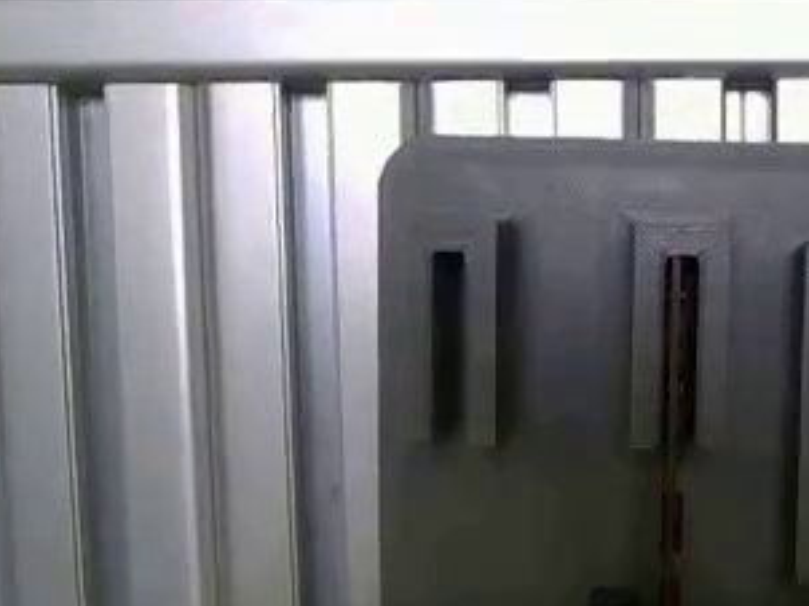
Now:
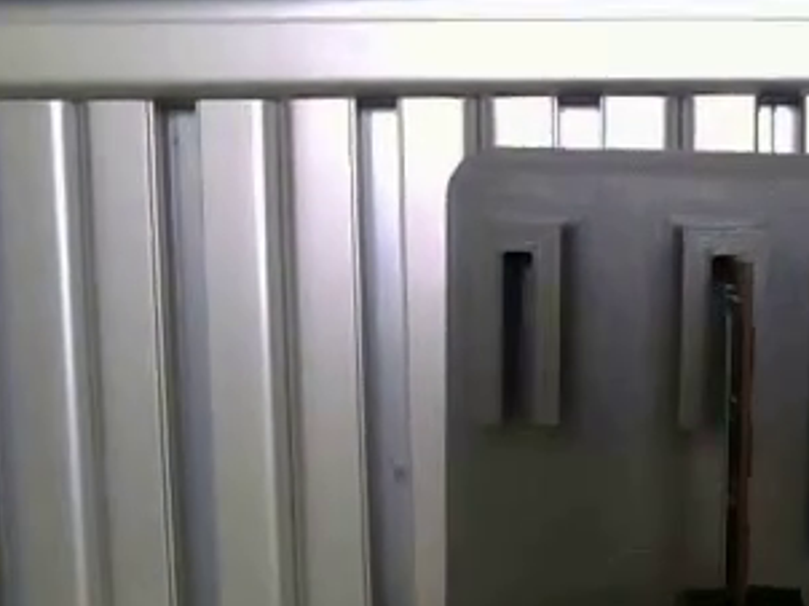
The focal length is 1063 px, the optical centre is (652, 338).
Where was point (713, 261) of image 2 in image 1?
[669, 261]
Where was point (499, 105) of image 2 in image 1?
[439, 90]
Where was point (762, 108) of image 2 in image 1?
[729, 93]
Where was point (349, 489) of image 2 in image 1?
[275, 510]
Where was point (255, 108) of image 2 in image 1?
[170, 93]
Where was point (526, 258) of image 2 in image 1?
[458, 258]
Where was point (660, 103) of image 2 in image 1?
[617, 87]
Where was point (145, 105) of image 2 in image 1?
[48, 90]
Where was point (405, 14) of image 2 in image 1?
out of view
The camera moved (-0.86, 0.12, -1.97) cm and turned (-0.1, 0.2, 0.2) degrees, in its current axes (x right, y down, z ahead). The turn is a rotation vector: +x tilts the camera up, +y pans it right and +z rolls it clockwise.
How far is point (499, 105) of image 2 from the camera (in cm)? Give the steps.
Match in image 1: (439, 90)
Lens distortion: small
Corrected for the turn = (439, 90) rotated by (0.1, -0.2, -0.2) degrees = (434, 89)
Shift in x = 434 - 499 = -65 px
Pixels from centre = 434 - 652 = -218 px
Depth = (focal length * move right - pixels from centre * move ahead) / shift = (1063 * (-0.86) - (-218) * (-1.97)) / (-65) = (-914.18 - 429.46) / (-65) = -1343.64 / (-65) = 20.7 cm
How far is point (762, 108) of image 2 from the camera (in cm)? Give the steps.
Match in image 1: (729, 93)
Lens distortion: small
Corrected for the turn = (729, 93) rotated by (0.1, -0.2, -0.2) degrees = (724, 91)
Shift in x = 724 - 762 = -38 px
Pixels from centre = 724 - 652 = 72 px
Depth = (focal length * move right - pixels from centre * move ahead) / shift = (1063 * (-0.86) - 72 * (-1.97)) / (-38) = (-914.18 - (-141.84)) / (-38) = -772.34 / (-38) = 20.3 cm
